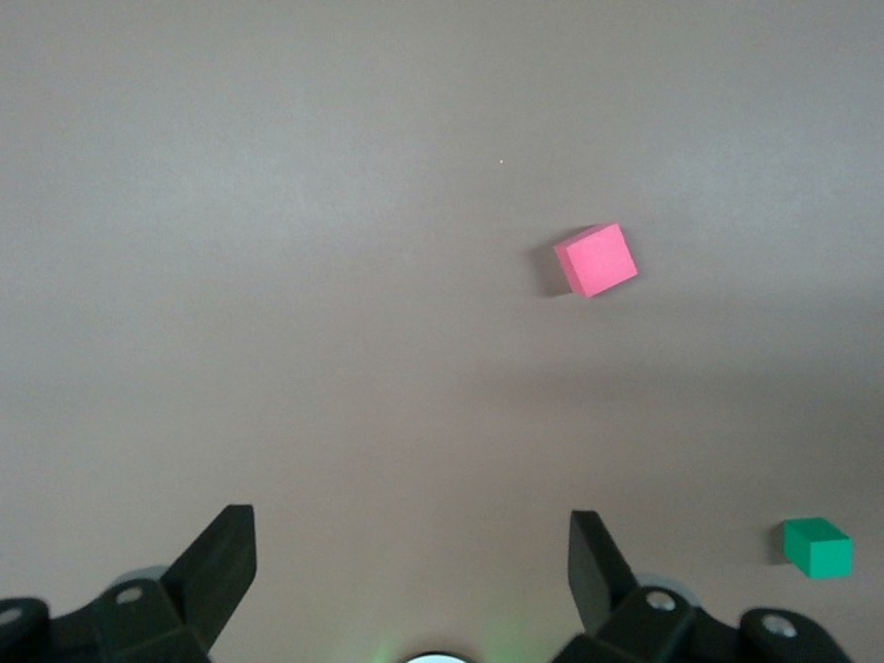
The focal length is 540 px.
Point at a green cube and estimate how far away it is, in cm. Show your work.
Pixel: (818, 546)
Edges: (817, 518), (817, 578)
Size in the image = 578 - 518 = 60 px
Physical size ≈ 7.1 cm
Depth = focal length * physical size / size in the image = 540 * 7.1 / 60 = 63.9 cm
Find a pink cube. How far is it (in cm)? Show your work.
Pixel: (597, 258)
Edges: (584, 231), (608, 287)
Size in the image = sqrt((608 - 584)^2 + (287 - 231)^2) = 61 px
Physical size ≈ 6.4 cm
Depth = focal length * physical size / size in the image = 540 * 6.4 / 61 = 56.7 cm
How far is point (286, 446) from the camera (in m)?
0.662
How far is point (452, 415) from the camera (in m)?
0.654
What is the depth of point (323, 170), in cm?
59.9
